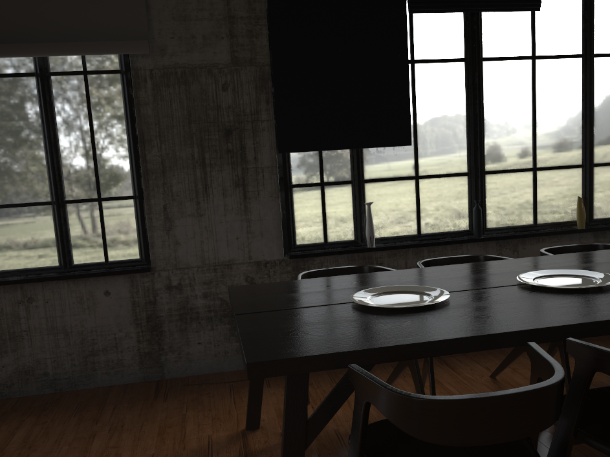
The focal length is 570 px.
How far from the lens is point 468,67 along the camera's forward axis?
5303 mm

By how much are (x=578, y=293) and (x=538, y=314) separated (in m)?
0.49

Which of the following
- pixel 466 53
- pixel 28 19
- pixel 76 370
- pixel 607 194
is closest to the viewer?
pixel 28 19

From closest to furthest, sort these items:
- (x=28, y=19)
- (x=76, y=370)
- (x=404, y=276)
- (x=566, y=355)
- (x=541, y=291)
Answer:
(x=541, y=291), (x=404, y=276), (x=566, y=355), (x=28, y=19), (x=76, y=370)

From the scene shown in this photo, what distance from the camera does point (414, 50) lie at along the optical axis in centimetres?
521

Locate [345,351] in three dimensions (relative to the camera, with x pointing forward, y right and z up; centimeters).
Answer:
(226, 16, -49)

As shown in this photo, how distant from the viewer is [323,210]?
204 inches

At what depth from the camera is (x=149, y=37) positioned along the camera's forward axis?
471 cm

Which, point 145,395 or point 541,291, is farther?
point 145,395

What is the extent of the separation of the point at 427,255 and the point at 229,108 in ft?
7.27

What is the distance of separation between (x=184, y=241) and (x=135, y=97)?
4.07ft

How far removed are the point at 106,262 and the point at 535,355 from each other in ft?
12.3

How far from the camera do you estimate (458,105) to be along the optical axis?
5329 millimetres

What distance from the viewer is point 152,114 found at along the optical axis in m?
4.77

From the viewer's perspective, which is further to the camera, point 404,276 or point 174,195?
point 174,195

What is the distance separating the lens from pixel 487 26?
17.4ft

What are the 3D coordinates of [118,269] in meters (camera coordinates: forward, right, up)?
(4.81, -1.57, -0.35)

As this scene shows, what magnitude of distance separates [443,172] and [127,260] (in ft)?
9.71

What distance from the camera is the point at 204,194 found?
4.89 metres

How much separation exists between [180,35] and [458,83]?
2.50 m

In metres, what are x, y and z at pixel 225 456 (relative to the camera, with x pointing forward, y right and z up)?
(3.52, -0.49, -1.42)

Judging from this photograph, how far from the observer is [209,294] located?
4.98m

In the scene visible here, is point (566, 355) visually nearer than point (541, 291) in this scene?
No
